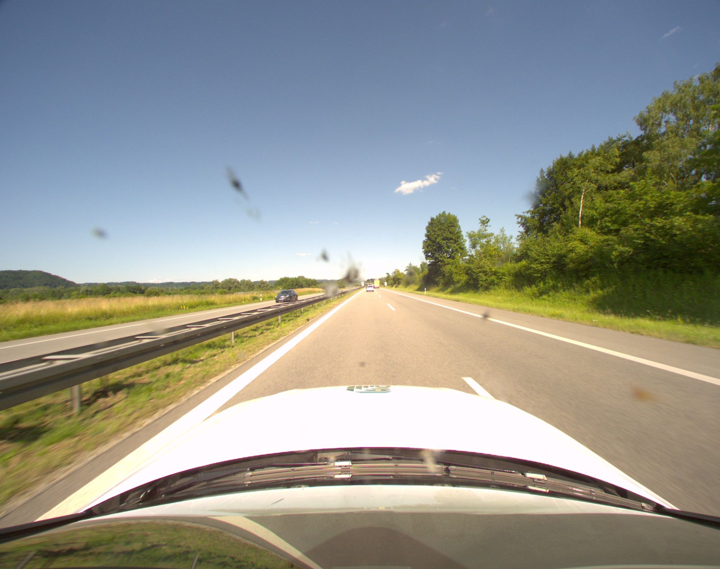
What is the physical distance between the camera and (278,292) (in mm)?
67554

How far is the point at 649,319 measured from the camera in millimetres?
8951

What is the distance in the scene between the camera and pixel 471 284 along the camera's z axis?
32475mm

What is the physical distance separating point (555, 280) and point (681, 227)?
7.43m

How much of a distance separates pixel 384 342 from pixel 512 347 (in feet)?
9.90

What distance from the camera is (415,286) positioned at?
71256 millimetres

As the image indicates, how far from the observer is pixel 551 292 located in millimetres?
17642

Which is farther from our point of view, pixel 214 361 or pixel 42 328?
pixel 42 328

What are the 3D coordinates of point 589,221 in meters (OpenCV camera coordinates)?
(16.58, -4.47, 19.91)

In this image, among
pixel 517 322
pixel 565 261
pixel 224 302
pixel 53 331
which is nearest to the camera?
pixel 517 322

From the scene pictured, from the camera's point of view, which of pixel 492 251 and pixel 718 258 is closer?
pixel 718 258

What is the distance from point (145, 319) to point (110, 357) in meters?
19.2

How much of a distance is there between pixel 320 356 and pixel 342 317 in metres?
7.27

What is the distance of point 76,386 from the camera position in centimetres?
351

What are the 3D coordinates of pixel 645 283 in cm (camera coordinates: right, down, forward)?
(1298, 2, 1246)

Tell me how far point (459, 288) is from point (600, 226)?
17108 mm

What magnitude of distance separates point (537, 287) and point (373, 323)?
49.2 ft

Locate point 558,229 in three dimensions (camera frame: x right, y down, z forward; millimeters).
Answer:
(16638, -4572, 23135)

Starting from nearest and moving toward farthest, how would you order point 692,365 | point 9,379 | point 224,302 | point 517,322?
1. point 9,379
2. point 692,365
3. point 517,322
4. point 224,302

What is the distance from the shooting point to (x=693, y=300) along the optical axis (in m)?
10.2

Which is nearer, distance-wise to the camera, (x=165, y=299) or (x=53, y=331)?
(x=53, y=331)

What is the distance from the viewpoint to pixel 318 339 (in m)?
7.56

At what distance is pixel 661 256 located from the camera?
41.2 ft
